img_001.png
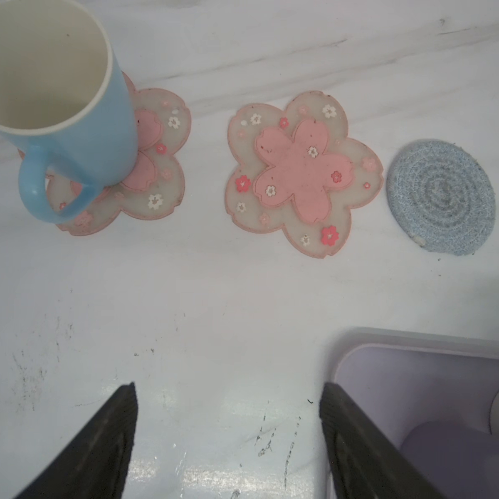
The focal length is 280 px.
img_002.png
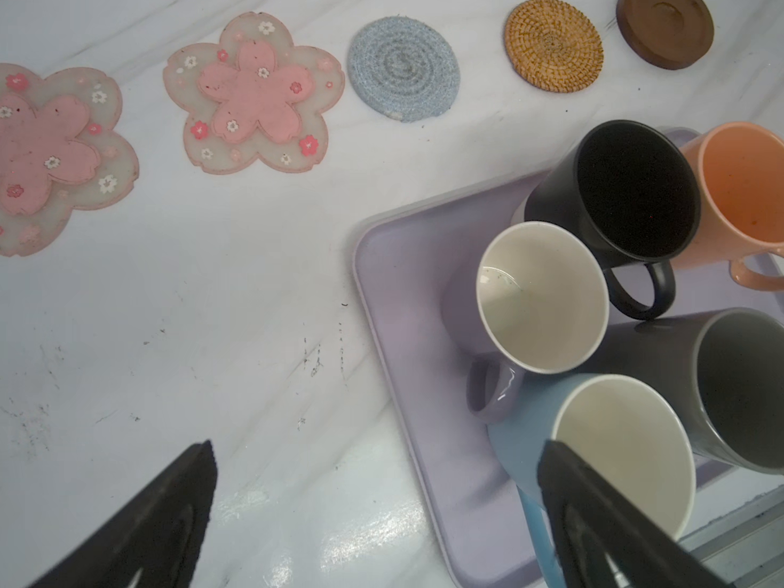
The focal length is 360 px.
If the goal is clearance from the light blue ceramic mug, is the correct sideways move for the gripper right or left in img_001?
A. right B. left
A. right
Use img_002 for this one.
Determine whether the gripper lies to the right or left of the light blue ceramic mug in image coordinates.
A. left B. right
A. left
